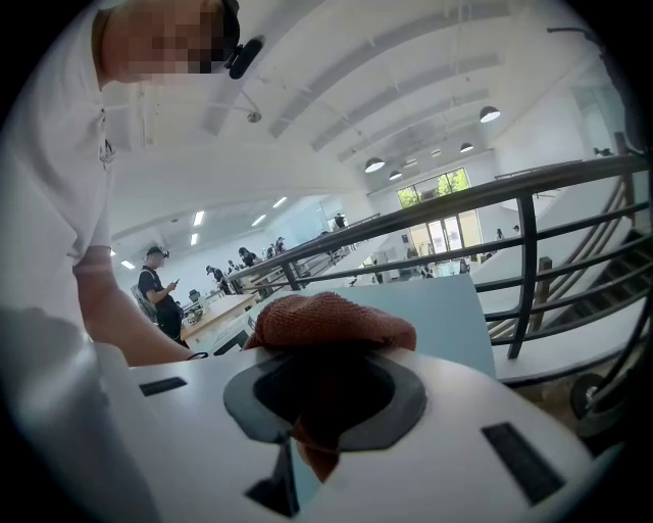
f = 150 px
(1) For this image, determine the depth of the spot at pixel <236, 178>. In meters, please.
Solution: ~2.429 m
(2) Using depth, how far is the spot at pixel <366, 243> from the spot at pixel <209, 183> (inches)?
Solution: ~204.6 in
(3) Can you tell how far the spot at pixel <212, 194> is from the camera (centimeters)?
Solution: ~209.1 cm
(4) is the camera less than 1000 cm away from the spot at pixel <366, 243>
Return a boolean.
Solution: true
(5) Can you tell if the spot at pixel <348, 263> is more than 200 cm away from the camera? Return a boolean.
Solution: true
